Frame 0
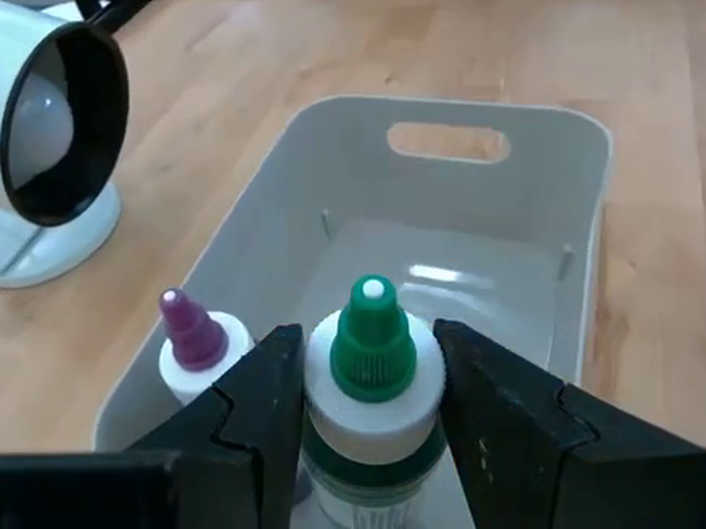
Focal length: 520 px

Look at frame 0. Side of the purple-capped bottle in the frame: left.
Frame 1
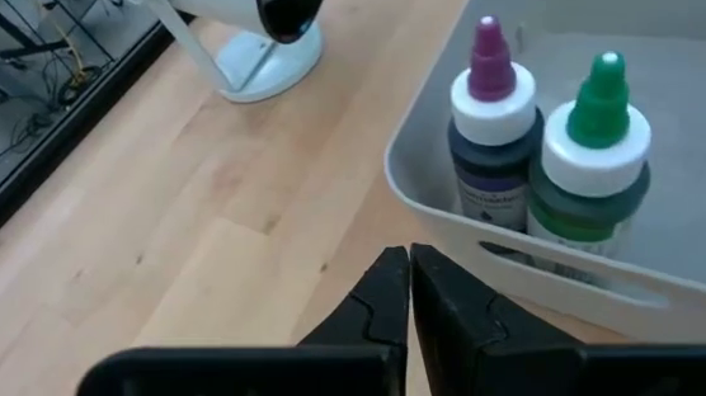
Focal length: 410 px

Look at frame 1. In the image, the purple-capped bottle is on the right.
